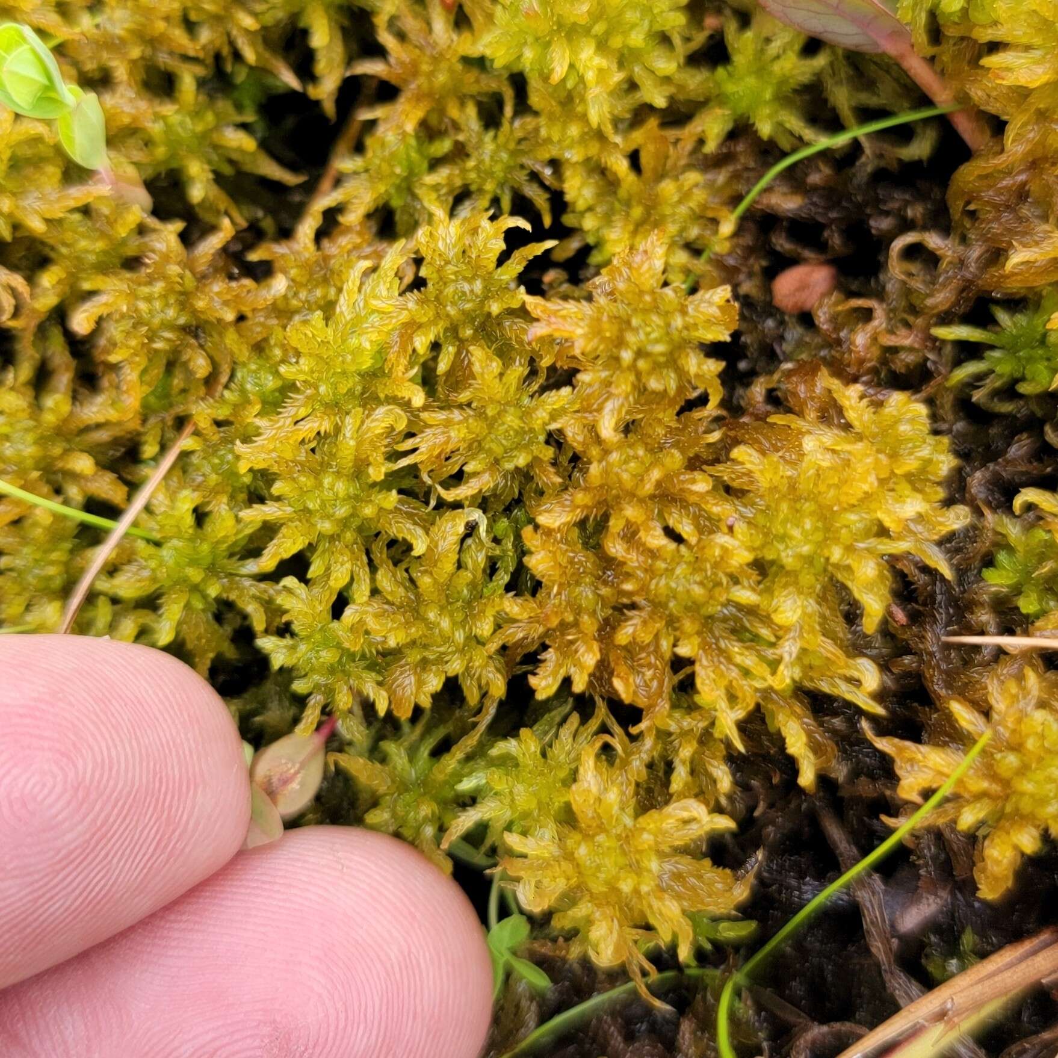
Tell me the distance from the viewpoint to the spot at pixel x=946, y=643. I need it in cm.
I'd say 6.9 centimetres.

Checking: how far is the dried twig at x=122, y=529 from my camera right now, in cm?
The camera is 7.4 centimetres from the dried twig at x=122, y=529.

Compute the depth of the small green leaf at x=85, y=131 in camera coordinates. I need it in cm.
6.9 centimetres.

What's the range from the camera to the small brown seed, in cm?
That's 7.3 centimetres.

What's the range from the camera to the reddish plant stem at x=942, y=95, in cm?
It's about 7.0 centimetres away.

